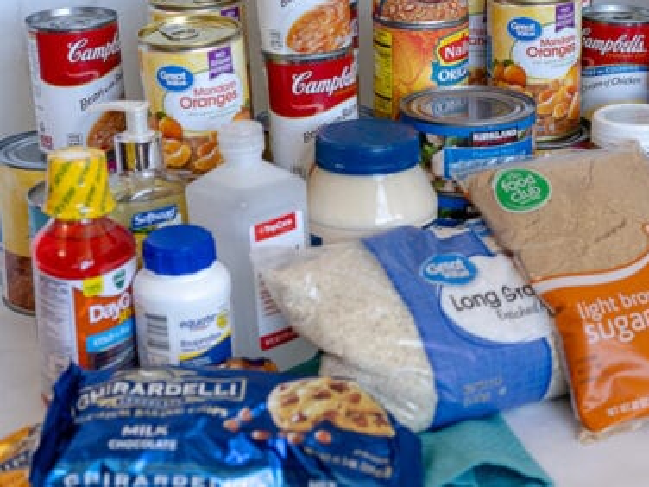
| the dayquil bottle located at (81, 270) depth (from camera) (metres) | 1.4 |
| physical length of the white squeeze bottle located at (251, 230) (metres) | 0.2 |
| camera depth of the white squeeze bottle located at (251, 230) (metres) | 1.5 |
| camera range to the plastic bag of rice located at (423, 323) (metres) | 1.4 |
